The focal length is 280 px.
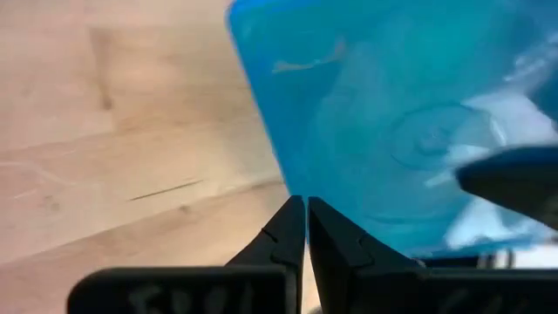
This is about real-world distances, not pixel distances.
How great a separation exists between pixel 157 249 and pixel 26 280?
0.177 ft

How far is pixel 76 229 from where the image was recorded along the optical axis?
5.08 inches

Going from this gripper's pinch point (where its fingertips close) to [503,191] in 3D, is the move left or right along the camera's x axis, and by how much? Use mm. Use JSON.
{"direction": "right", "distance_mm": 92}

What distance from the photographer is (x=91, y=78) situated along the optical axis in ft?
0.39

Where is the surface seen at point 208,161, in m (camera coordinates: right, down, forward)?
(-0.041, 0.001, 0.158)

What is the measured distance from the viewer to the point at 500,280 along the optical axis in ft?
0.11

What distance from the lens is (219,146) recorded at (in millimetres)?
159

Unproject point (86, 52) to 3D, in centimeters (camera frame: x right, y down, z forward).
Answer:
(-8.0, -4.4, 11.4)

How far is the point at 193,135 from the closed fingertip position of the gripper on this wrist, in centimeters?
7.6

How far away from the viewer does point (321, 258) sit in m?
0.08

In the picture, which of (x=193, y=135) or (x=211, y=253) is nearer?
(x=193, y=135)

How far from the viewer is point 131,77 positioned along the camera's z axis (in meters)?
0.13

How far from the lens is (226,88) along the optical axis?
152 millimetres

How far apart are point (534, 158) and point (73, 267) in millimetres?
220

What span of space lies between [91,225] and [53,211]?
0.02 meters

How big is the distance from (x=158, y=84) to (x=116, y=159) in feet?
0.13

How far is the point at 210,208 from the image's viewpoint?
166 mm

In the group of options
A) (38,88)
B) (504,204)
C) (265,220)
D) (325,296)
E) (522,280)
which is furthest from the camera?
(265,220)

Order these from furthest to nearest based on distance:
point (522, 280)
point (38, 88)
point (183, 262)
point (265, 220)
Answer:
point (265, 220) > point (183, 262) > point (38, 88) > point (522, 280)

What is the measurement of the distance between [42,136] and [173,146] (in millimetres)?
52

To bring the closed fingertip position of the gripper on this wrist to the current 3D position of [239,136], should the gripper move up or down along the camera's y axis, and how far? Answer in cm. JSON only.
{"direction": "up", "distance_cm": 3.3}

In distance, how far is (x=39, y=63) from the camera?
0.11 meters

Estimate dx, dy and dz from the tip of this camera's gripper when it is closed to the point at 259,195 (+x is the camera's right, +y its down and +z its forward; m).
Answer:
(-0.024, 0.004, 0.074)

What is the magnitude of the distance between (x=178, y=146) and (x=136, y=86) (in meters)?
0.04

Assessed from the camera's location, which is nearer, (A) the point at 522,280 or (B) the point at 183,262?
(A) the point at 522,280

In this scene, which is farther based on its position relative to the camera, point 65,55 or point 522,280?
point 65,55

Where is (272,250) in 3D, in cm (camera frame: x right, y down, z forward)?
(-0.2, 2.1, 6.4)
